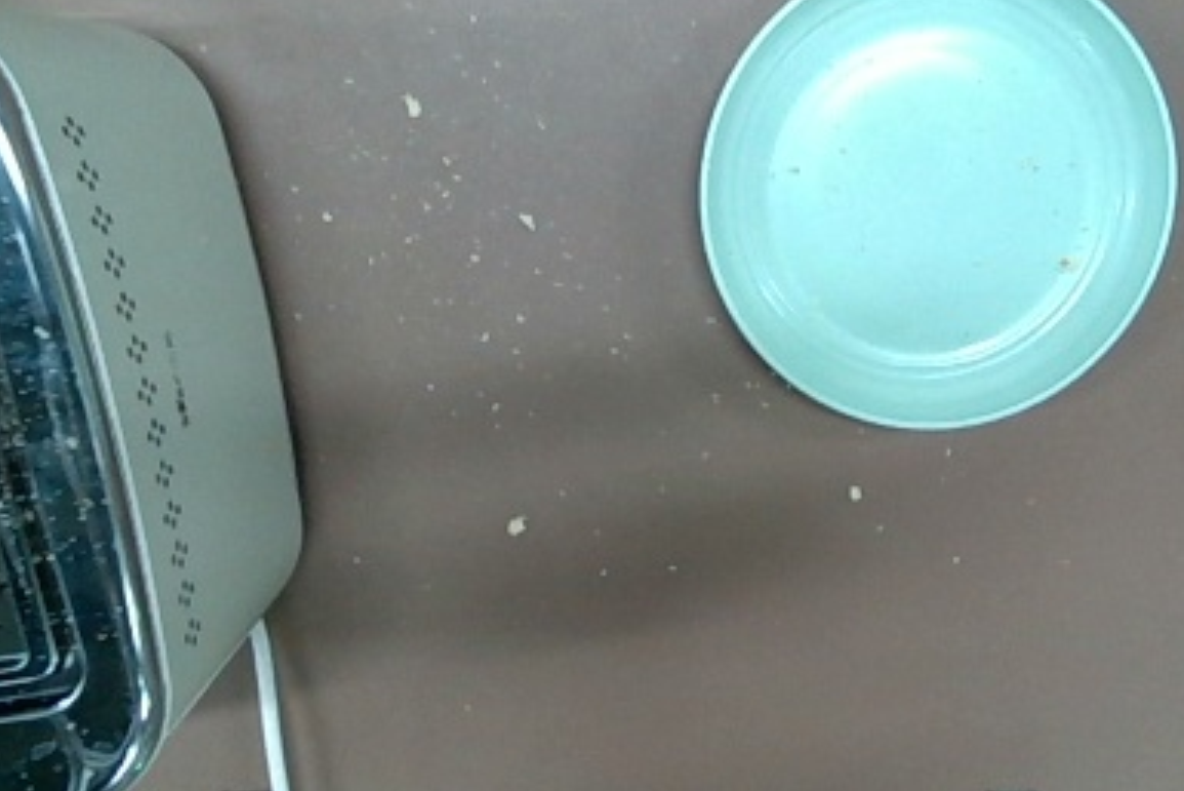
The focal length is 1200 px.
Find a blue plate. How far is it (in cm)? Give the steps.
Location: (942, 170)
Opposite edges: (702, 184), (1176, 184)
Apparent span = 1176 - 702 = 474 px
Real span ~ 19.9 cm
Distance = focal length * real span / apparent span = 1200 * 19.9 / 474 = 50.4 cm
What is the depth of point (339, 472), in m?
0.518
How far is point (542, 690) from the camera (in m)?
0.545
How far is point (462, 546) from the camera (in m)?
0.529
